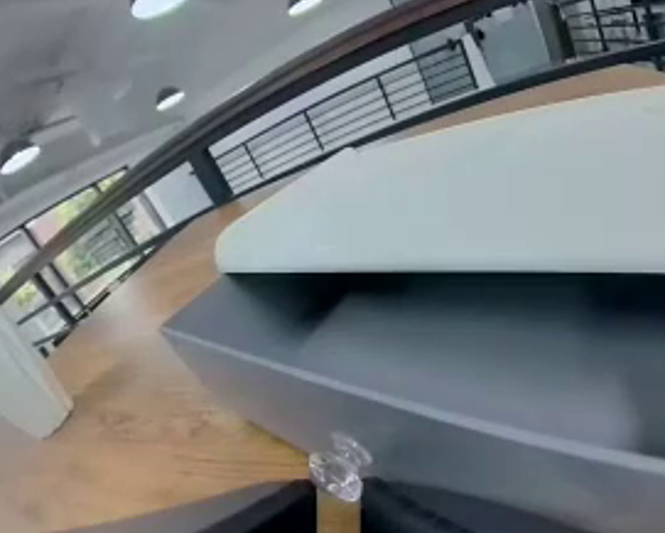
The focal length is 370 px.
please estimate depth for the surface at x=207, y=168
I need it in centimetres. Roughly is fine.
109
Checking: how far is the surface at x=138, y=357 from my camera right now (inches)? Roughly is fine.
14
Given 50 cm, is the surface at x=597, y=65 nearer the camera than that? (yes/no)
no
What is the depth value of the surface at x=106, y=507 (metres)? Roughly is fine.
0.19
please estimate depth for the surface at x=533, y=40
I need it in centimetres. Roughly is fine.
528
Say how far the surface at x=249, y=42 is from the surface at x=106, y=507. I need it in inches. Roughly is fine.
263
